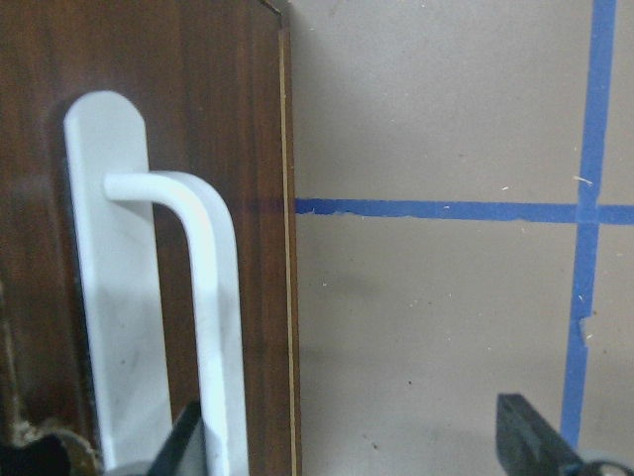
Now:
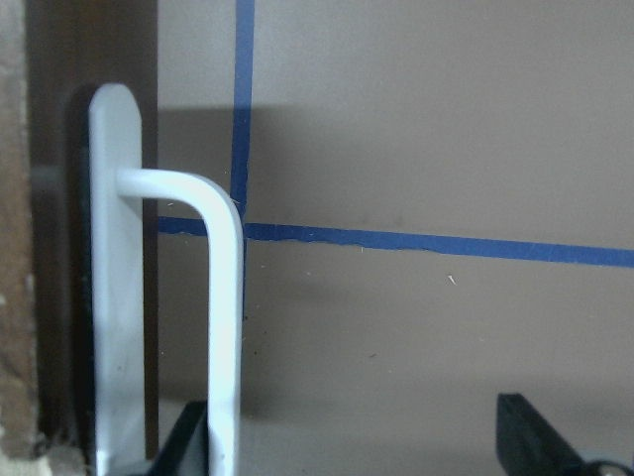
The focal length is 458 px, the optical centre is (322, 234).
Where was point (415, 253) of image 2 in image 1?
out of view
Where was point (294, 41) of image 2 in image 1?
out of view
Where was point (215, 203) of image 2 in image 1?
moved
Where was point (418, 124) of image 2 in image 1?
out of view
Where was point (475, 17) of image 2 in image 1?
out of view
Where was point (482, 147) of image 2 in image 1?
out of view
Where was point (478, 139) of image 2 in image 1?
out of view
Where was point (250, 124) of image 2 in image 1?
[610, 90]
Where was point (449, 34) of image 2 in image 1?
out of view
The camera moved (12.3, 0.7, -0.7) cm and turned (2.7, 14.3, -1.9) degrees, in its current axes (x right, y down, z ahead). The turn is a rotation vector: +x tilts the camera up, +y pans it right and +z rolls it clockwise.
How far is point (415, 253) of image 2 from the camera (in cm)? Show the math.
Same point in image 1: out of view, so can't triangulate
Estimated depth ≈ 25.8 cm
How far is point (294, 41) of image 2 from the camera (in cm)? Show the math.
Same point in image 1: out of view, so can't triangulate
Estimated depth ≈ 25.1 cm
